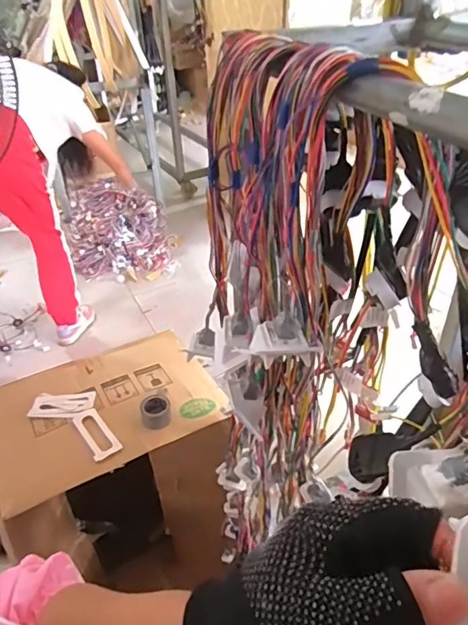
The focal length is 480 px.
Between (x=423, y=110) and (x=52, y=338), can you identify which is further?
(x=52, y=338)

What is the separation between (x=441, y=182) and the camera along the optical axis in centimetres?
30.8

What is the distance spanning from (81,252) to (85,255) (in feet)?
0.117

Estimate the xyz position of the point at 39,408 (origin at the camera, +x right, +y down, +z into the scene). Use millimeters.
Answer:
(-328, 161, 812)

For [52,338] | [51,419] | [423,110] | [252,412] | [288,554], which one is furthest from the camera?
[52,338]

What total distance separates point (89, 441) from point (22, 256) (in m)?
1.747

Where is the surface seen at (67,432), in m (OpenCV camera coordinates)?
(-0.266, 0.192, 0.771)

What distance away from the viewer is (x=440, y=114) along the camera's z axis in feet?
0.837

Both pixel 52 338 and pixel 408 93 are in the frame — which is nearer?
pixel 408 93

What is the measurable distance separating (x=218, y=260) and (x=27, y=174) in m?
0.991

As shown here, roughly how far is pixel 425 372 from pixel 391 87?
8.53 inches

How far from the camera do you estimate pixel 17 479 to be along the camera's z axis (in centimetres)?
71.7

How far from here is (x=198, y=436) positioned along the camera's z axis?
99.2 cm

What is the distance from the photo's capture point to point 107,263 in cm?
219.1

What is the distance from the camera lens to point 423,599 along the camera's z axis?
0.191 metres

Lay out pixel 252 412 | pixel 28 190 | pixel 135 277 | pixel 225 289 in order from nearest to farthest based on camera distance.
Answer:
pixel 252 412
pixel 225 289
pixel 28 190
pixel 135 277

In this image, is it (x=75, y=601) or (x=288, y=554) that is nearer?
(x=288, y=554)

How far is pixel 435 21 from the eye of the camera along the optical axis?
48.8cm

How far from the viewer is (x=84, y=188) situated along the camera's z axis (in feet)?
7.576

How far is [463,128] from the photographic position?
244 millimetres

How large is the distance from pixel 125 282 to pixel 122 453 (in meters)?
1.495

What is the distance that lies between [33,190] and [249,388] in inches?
44.60

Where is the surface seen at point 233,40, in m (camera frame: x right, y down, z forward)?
(0.000, -0.236, 0.420)
